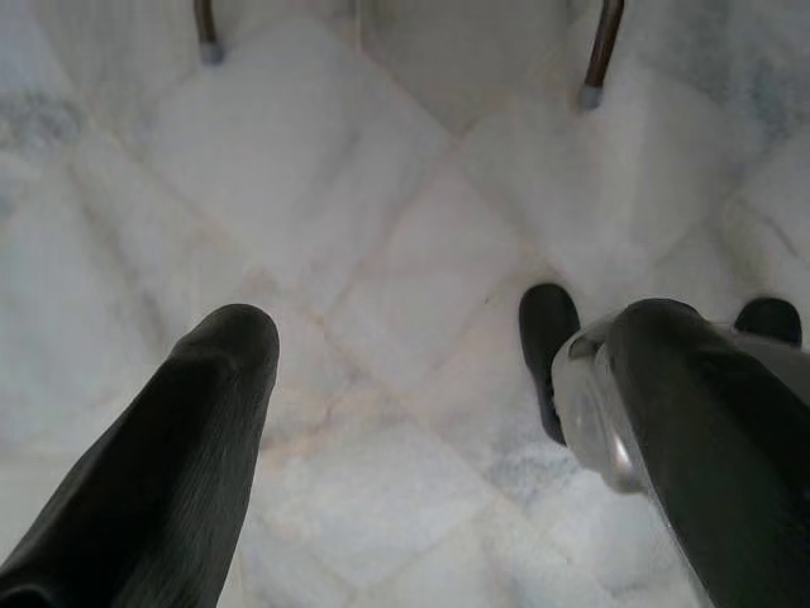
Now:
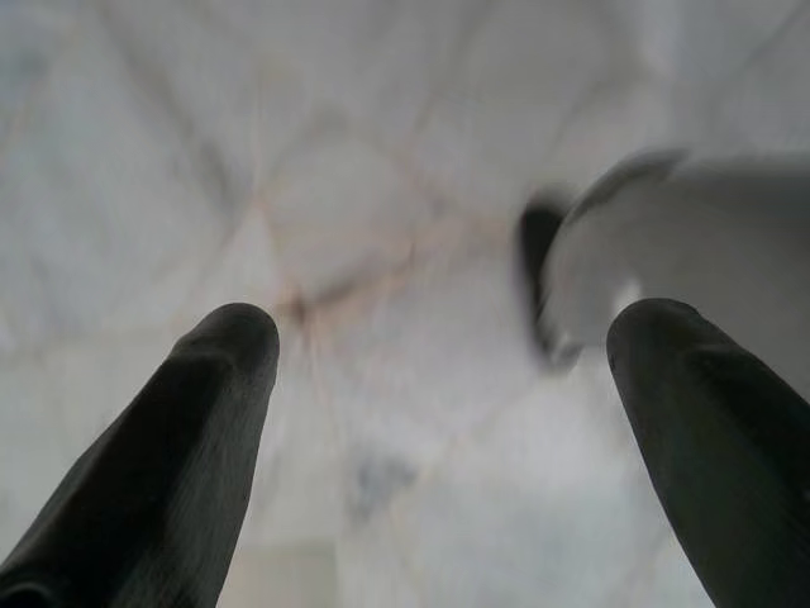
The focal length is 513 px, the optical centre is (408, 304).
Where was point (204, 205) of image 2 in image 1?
[139, 350]
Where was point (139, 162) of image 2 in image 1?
[85, 304]
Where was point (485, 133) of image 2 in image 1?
[402, 311]
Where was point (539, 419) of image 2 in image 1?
[436, 586]
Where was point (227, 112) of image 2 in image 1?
[168, 268]
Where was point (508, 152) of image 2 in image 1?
[422, 331]
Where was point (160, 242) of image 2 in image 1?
[96, 379]
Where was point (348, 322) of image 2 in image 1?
[262, 473]
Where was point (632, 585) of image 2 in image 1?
out of view
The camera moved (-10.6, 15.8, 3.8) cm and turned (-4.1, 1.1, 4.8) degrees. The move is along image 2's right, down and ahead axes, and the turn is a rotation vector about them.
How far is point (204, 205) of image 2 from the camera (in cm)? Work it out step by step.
Same point in image 1: (139, 350)
Lens distortion: small
Corrected for the turn = (139, 350) rotated by (4.1, -1.1, -4.8) degrees = (131, 336)
Disparity in y = 336 - 205 = 131 px
Pixels from centre = 336 - 304 = 32 px
Depth = (focal length · move down - pixels from centre · move ahead) / disparity = (513 · 15.8 - 32 · 3.8) / 131 = (8105.4 - 121.6) / 131 = 7983.8 / 131 = 60.9 cm
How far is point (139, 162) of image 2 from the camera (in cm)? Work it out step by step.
Same point in image 1: (85, 304)
Lens distortion: small
Corrected for the turn = (85, 304) rotated by (4.1, -1.1, -4.8) degrees = (70, 295)
Disparity in y = 295 - 162 = 133 px
Pixels from centre = 295 - 304 = -9 px
Depth = (focal length · move down - pixels from centre · move ahead) / disparity = (513 · 15.8 - (-9) · 3.8) / 133 = (8105.4 - (-34.2)) / 133 = 8139.6 / 133 = 61.2 cm
